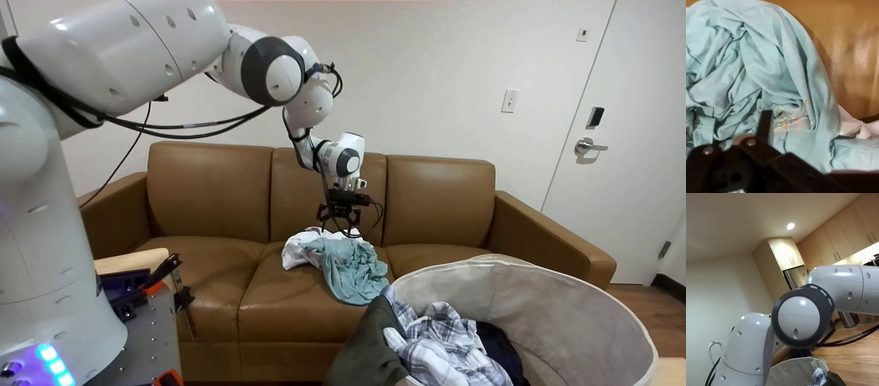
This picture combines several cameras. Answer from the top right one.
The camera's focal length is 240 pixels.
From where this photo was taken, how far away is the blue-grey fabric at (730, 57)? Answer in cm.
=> 32.1 cm
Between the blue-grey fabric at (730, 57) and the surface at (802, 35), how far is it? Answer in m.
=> 0.103 m
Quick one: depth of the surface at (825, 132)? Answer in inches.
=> 11.9 in
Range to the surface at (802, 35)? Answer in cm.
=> 33.3 cm
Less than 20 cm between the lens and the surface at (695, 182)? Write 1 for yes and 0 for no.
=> 1
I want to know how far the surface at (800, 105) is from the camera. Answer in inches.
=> 12.3 in
